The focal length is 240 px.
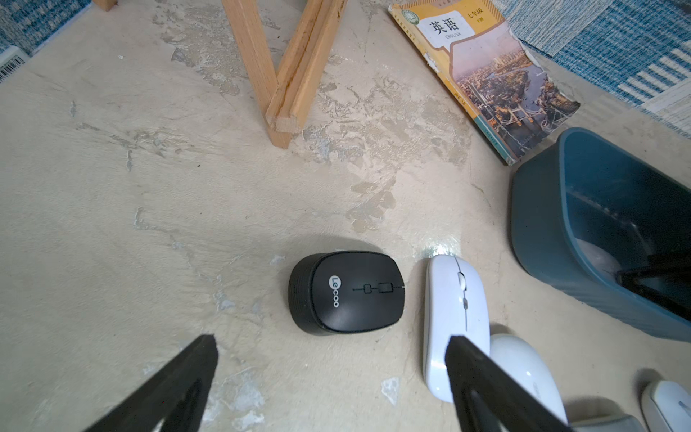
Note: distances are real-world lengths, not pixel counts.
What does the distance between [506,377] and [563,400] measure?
0.802ft

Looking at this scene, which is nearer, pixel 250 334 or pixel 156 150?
pixel 250 334

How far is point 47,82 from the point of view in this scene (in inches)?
7.75

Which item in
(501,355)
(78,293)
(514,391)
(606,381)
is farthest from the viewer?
(606,381)

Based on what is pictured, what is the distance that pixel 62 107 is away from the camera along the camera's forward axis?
0.194 meters

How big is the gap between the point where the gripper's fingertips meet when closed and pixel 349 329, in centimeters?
8.2

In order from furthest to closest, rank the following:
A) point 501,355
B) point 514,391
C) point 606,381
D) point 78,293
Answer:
1. point 606,381
2. point 501,355
3. point 78,293
4. point 514,391

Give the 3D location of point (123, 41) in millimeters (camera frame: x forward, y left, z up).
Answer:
(226, 198, 148)

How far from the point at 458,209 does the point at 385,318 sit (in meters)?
0.147

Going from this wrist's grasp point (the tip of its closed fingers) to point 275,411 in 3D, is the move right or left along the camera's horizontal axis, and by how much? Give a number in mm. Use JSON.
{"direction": "left", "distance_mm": 40}

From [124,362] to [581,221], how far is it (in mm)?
470

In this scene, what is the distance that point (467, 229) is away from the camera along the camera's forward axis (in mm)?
258

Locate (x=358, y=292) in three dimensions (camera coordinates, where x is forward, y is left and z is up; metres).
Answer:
(0.178, -0.017, -0.057)

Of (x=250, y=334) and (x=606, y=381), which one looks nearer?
(x=250, y=334)

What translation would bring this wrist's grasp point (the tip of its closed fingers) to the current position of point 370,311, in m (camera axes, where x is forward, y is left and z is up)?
(0.083, -0.026, -0.020)

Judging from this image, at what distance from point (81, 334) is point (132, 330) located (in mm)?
28

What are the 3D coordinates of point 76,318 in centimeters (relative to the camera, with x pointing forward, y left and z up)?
(15.5, 16.6, -6.6)

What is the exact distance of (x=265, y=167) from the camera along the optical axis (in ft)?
0.725

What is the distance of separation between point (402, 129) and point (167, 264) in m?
0.258

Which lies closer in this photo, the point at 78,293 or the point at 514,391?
the point at 514,391

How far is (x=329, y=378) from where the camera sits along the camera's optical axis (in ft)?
0.592

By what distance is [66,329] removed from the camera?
0.152 metres

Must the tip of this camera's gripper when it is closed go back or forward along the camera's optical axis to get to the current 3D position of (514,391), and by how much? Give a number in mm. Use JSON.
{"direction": "back", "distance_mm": 25}

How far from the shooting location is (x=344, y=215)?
0.226 m

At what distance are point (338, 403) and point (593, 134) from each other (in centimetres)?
34.7

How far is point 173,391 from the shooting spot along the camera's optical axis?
0.221 feet

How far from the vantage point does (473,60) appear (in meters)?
0.340
